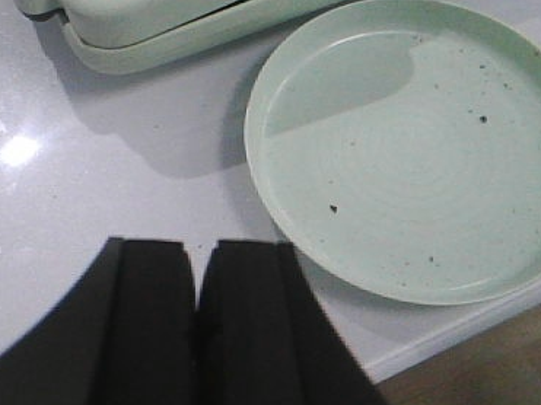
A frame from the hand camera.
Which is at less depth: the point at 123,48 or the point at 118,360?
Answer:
The point at 118,360
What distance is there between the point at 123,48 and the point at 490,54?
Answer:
Approx. 21.6 centimetres
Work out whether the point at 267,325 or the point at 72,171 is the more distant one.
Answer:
The point at 72,171
